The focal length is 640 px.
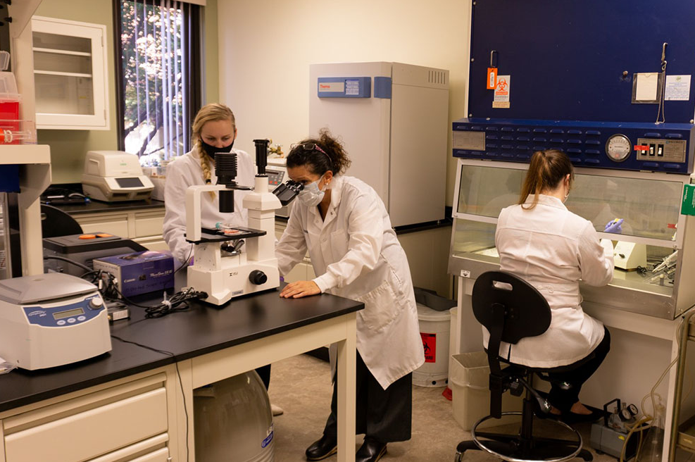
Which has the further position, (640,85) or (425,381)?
(425,381)

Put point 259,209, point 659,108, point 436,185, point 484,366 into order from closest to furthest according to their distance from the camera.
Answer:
1. point 259,209
2. point 659,108
3. point 484,366
4. point 436,185

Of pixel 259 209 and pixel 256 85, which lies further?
pixel 256 85

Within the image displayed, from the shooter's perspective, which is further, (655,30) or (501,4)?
(501,4)

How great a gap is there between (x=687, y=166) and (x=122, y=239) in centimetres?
213

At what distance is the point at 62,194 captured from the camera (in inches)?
166

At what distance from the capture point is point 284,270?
2.58m

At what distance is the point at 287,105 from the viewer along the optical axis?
4.68 m

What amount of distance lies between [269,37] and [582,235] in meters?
3.17

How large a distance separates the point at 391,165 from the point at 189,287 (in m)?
1.70

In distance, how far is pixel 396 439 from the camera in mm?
2616

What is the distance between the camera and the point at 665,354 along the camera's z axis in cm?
272

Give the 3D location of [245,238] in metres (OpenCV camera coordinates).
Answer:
(-0.33, 0.02, 2.06)

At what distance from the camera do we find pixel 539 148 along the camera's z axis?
2754 mm

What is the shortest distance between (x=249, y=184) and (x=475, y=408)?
58.0 inches

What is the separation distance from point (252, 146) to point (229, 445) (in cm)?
318

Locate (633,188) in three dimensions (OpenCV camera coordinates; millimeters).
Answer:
(1191, -178, 2660)

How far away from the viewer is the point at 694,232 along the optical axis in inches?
97.0

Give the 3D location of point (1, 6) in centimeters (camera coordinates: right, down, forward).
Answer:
(-94, -61, 173)

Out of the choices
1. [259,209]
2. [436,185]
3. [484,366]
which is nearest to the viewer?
[259,209]

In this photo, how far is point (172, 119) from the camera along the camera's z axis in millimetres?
4987

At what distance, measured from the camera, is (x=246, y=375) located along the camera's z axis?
7.35 feet

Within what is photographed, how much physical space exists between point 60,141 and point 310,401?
2.60 meters
